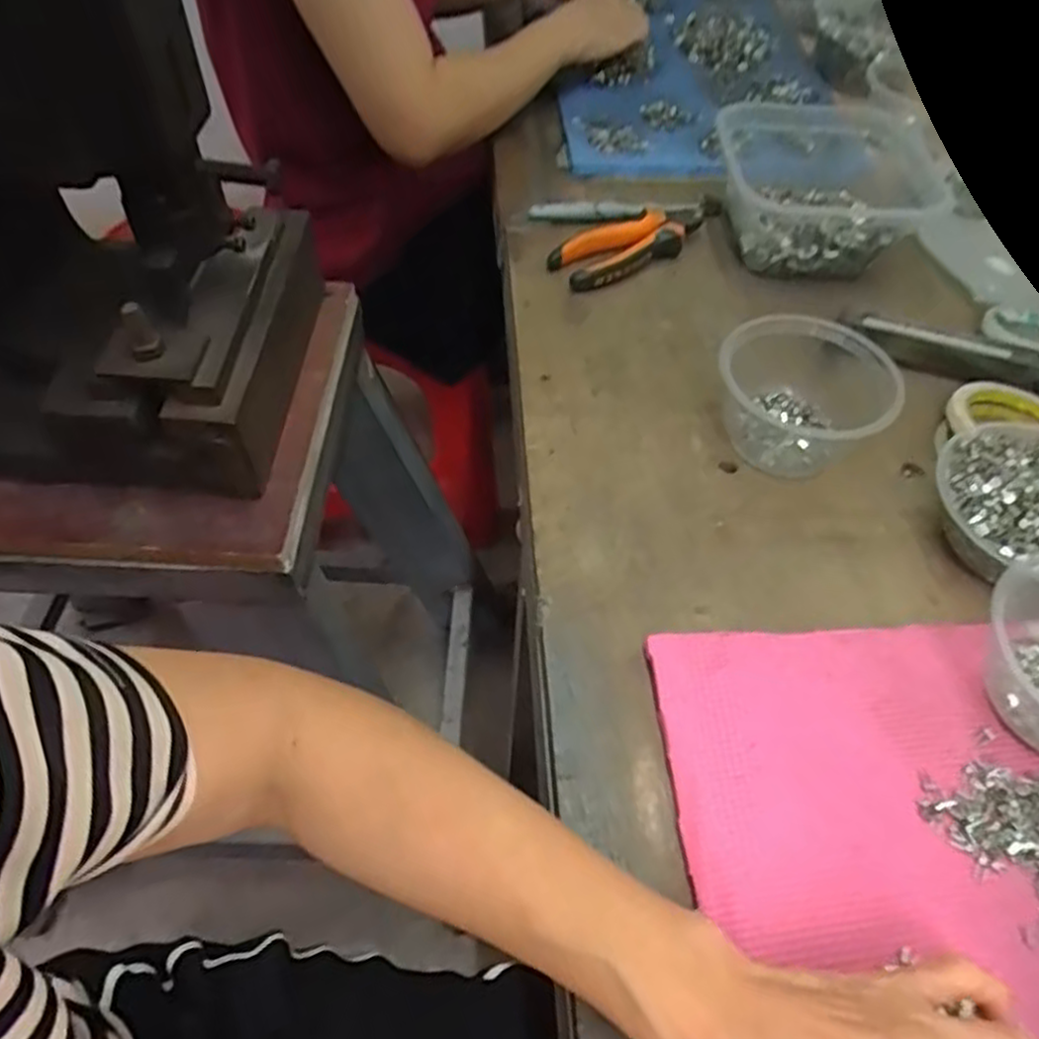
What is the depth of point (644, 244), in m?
0.649
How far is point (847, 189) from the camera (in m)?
0.636
